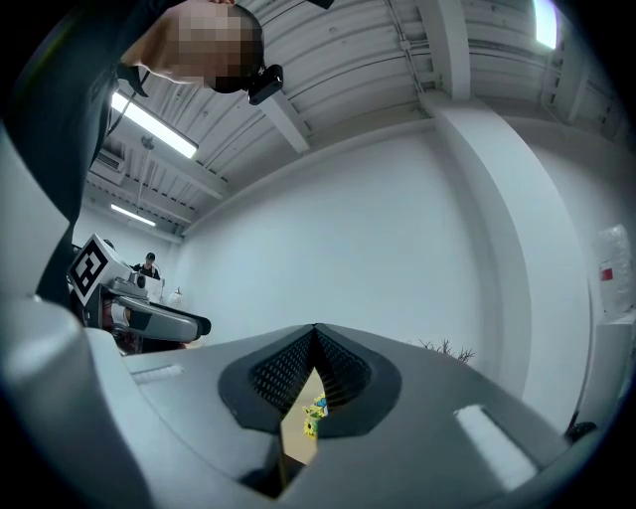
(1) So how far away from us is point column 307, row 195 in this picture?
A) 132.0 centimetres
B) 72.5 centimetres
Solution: A)
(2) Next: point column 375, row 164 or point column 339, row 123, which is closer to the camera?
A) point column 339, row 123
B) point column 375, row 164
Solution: B)
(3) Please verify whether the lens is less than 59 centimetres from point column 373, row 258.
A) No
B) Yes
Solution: A)
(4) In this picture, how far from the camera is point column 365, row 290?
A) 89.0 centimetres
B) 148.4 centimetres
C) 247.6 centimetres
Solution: A)
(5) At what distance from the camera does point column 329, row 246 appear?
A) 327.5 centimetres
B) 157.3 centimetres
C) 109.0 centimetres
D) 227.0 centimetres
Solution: C)
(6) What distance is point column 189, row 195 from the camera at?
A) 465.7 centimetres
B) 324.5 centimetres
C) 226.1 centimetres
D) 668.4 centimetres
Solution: C)
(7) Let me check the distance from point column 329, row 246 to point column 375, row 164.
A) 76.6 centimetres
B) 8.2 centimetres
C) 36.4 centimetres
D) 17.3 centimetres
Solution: A)
